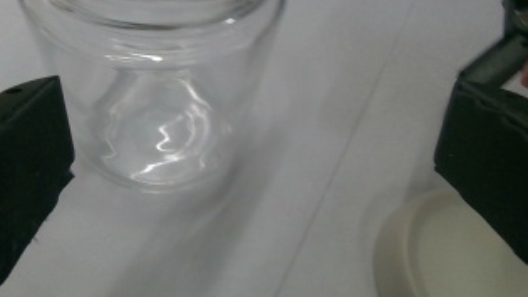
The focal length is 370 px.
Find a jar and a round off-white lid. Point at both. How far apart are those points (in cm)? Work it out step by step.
Jar: at (161, 64), depth ~ 21.3 cm
Round off-white lid: at (455, 279), depth ~ 14.6 cm
Difference in the image plane ~ 16.4 cm
Depth difference = 21.3 - 14.6 = 6.7 cm
Total distance = sqrt(difference in the image plane**2 + depth difference**2) = sqrt(16.4**2 + 6.7**2) = 17.7 cm
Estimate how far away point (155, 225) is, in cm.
16.0
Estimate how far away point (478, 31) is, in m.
0.287
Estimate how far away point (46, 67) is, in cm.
19.9
